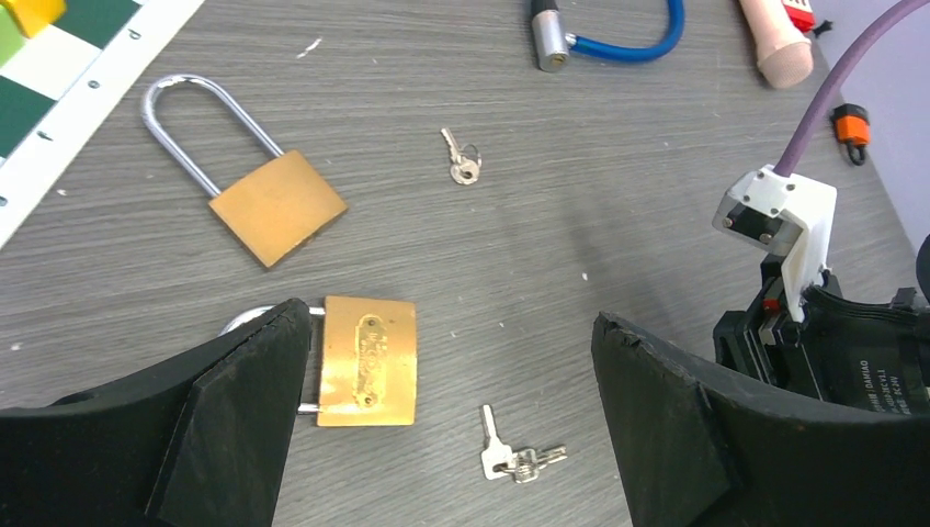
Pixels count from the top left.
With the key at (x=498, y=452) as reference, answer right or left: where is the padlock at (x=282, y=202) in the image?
Left.

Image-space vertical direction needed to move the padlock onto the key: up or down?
Down.

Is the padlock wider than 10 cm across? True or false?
False.

